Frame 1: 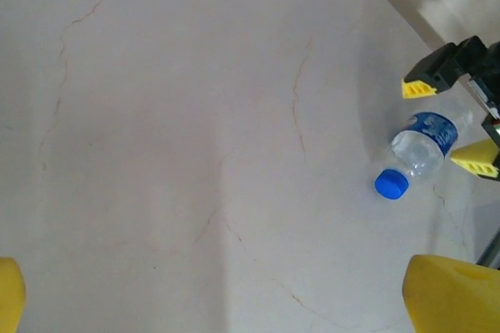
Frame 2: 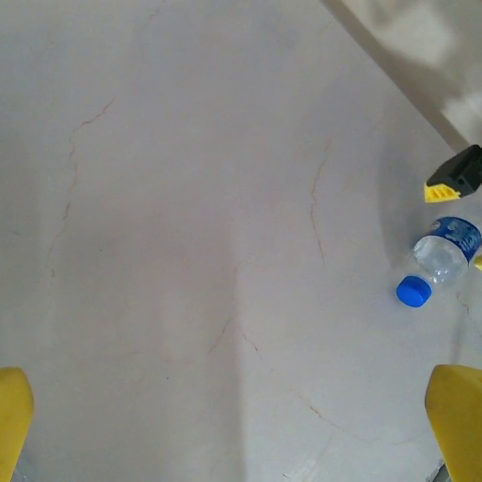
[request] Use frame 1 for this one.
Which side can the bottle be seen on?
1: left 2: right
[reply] 2
